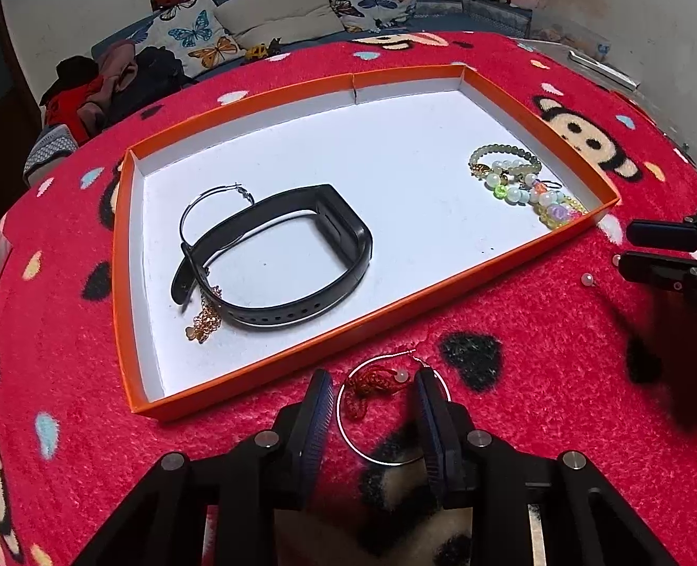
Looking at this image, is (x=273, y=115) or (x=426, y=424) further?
(x=273, y=115)

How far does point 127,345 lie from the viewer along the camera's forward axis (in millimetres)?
117

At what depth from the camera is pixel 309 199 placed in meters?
0.161

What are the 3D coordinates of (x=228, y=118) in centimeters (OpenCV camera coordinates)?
(-9.1, -12.3, 20.7)

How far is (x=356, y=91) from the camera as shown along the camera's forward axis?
0.759ft

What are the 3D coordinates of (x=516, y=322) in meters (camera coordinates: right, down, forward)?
(0.085, 0.020, 0.147)

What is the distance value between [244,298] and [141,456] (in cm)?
9.8

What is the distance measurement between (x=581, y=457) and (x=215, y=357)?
147 millimetres

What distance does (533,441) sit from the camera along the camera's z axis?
0.114 metres

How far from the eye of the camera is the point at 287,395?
0.132 metres

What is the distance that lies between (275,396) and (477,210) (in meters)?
0.153

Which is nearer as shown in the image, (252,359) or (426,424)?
(426,424)

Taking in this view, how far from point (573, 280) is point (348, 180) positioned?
15.1 centimetres

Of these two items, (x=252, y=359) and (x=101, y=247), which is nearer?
(x=252, y=359)

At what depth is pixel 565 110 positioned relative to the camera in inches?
10.08

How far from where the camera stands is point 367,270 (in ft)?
0.530

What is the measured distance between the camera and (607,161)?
21.9 cm

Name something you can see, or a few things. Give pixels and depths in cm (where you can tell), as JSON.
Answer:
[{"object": "pale bead", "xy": [402, 376], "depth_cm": 13.2}, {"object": "gold chain", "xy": [205, 322]}, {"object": "black wristband", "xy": [289, 306], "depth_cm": 13.3}, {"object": "orange tray", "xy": [362, 307]}]
